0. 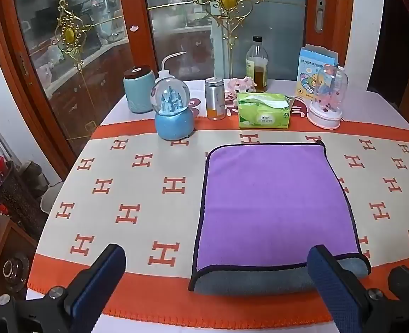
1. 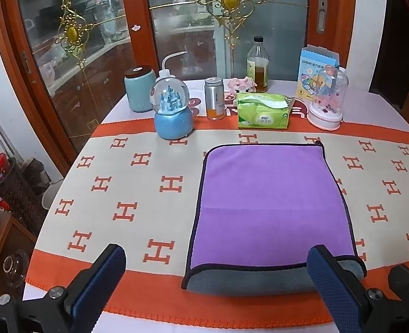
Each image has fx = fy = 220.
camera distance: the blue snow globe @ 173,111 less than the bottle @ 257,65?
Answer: Yep.
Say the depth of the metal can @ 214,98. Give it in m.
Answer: 0.568
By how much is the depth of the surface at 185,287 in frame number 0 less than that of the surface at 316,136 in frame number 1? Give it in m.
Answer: 0.230
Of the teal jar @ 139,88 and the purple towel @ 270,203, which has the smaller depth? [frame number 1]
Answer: purple towel
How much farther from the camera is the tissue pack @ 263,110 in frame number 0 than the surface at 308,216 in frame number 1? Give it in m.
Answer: 0.166
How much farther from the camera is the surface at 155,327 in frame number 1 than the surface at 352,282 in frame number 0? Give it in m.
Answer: 0.185
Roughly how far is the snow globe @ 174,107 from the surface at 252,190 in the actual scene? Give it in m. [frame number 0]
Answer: 0.273
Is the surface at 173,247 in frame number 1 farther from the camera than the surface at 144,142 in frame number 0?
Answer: Nope.
